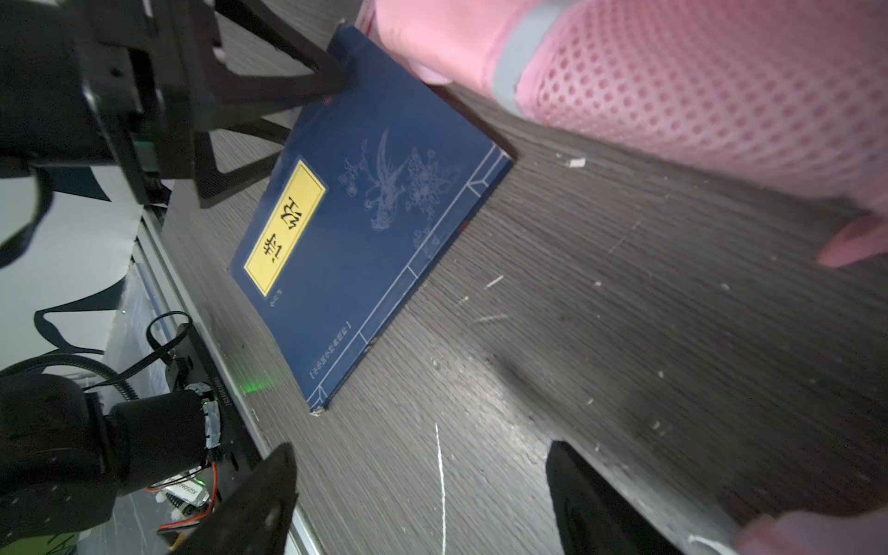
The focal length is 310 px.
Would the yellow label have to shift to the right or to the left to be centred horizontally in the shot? right
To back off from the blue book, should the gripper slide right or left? right
